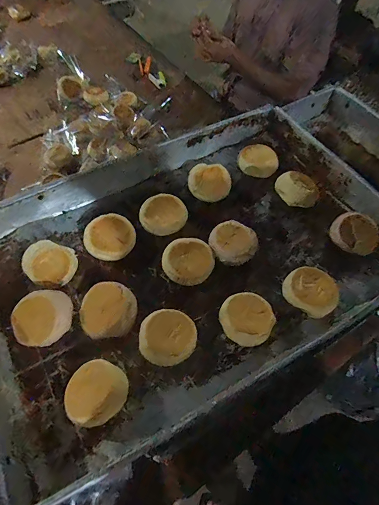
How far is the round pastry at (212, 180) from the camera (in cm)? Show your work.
Opposite edges: (187, 183), (231, 183)
Actual size: about 8.0 cm
Size in pixels = 231 - 187 = 44 px
Focal length: about 330 px
Depth = focal length * actual size / size in pixels = 330 * 8.0 / 44 = 60.0 cm
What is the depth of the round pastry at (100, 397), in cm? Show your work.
Opposite edges: (95, 359), (95, 427)
Actual size: about 8.3 cm
Size in pixels = 427 - 359 = 68 px
Depth = focal length * actual size / size in pixels = 330 * 8.3 / 68 = 40.3 cm
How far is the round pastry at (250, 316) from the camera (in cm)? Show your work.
Opposite edges: (218, 320), (276, 320)
Actual size: about 8.1 cm
Size in pixels = 276 - 218 = 58 px
Depth = focal length * actual size / size in pixels = 330 * 8.1 / 58 = 46.1 cm
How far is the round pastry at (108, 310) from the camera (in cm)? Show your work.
Opposite edges: (79, 310), (137, 310)
Actual size: about 8.1 cm
Size in pixels = 137 - 79 = 58 px
Depth = focal length * actual size / size in pixels = 330 * 8.1 / 58 = 46.1 cm
